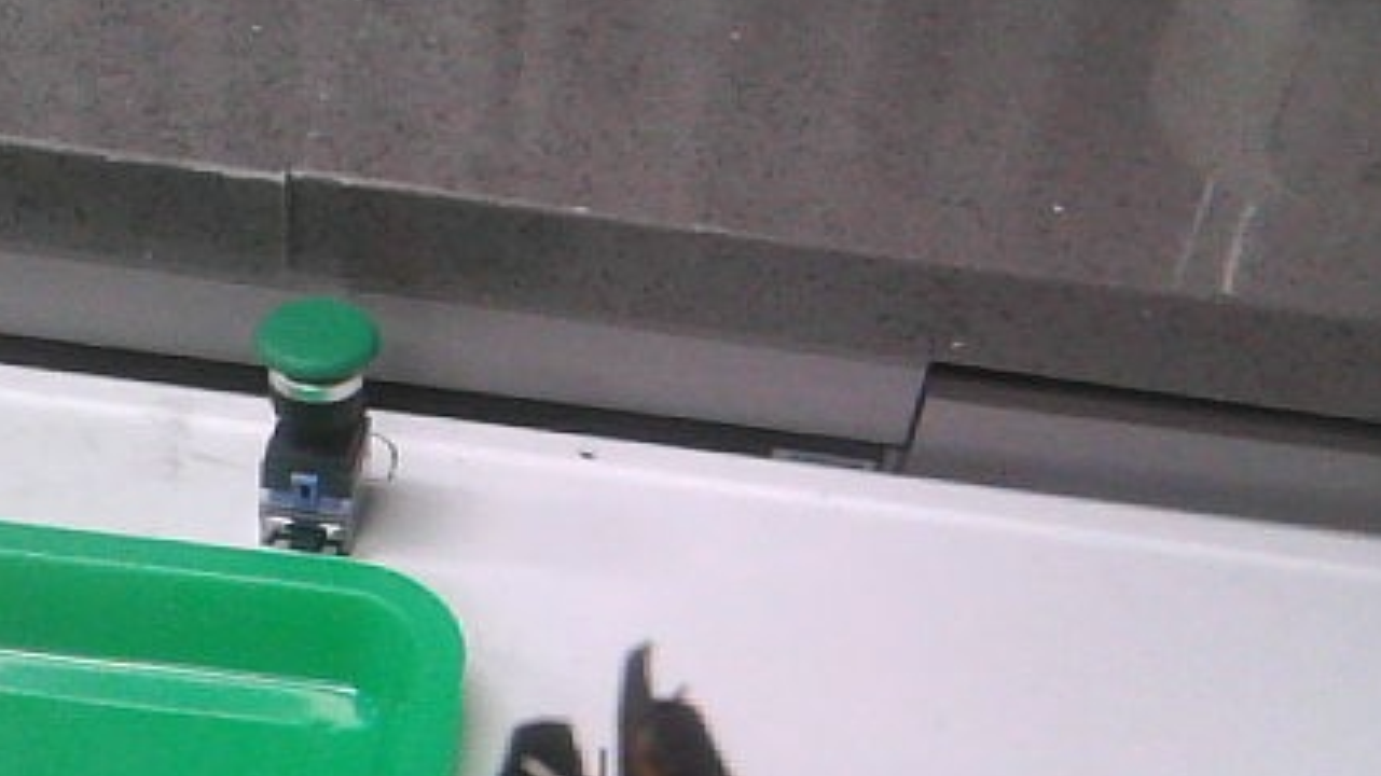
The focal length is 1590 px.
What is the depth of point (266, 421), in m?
0.57
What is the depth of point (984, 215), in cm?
55.5
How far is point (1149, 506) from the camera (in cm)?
59.0
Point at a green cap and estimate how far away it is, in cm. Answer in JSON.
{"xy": [315, 341], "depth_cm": 48.3}
